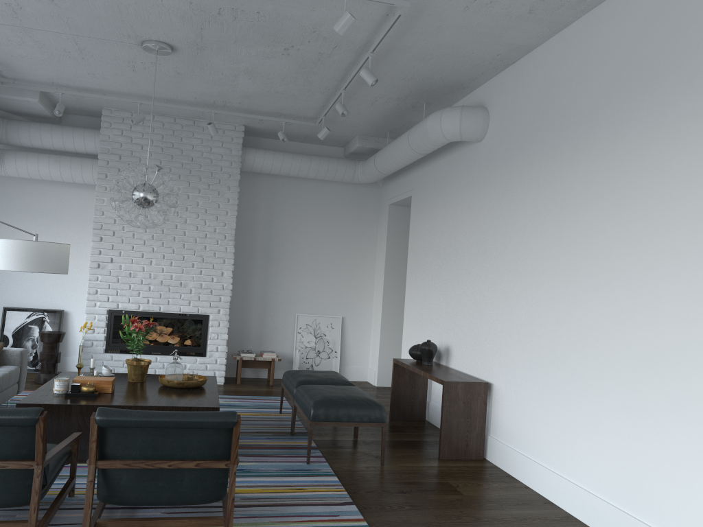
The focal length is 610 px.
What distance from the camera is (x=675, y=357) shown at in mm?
3057

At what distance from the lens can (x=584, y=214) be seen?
3889 millimetres

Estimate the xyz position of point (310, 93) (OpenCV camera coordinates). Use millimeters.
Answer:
(-412, -1716, 6147)

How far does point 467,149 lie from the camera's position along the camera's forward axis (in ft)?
18.9

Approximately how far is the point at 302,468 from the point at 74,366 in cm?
455

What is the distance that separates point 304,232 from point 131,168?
3.58m

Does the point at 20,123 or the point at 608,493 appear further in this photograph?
the point at 20,123

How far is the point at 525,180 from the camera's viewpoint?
15.3ft

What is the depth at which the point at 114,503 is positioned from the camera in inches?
112

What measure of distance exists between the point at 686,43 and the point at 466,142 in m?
2.73

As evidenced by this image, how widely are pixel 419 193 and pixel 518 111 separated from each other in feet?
7.47

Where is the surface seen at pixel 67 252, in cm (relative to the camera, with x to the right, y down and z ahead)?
(-190, -7, 409)

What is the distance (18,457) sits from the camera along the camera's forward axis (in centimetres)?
268

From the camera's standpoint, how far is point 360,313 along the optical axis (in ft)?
27.9

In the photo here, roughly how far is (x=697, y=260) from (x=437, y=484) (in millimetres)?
2242

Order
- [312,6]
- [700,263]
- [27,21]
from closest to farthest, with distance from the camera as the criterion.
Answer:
[700,263] → [312,6] → [27,21]

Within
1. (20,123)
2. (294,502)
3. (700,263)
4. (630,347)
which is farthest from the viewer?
(20,123)

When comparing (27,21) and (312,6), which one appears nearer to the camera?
(312,6)

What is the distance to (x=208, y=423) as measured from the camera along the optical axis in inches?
109

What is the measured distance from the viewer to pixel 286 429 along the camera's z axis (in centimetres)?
537

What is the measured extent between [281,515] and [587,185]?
273 cm

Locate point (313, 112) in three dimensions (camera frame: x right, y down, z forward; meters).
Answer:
(-0.43, -1.69, 6.81)
